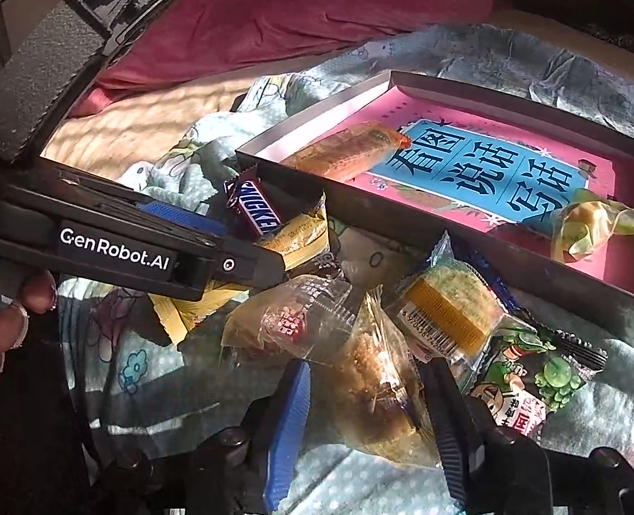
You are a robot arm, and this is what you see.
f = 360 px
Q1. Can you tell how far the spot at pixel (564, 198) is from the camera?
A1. about 8.4 in

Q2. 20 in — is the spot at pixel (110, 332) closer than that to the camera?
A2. yes

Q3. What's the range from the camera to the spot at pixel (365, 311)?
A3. about 4.9 in

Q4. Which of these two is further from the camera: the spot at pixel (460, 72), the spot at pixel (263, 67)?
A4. the spot at pixel (263, 67)

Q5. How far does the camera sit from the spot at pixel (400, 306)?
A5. about 5.4 in

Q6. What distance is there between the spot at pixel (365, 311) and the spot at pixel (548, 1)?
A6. about 83.3 in

